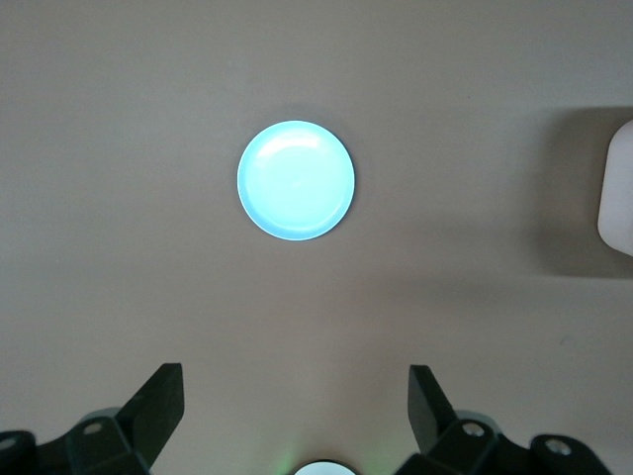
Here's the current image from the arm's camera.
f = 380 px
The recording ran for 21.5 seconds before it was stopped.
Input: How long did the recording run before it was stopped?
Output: 21.5 seconds
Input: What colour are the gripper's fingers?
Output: black
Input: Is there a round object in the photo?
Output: Yes, there is a round object in the photo.
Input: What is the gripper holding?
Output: nothing
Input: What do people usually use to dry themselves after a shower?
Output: a towel
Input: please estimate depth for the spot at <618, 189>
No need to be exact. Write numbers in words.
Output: five hundred twenty-eight millimetres
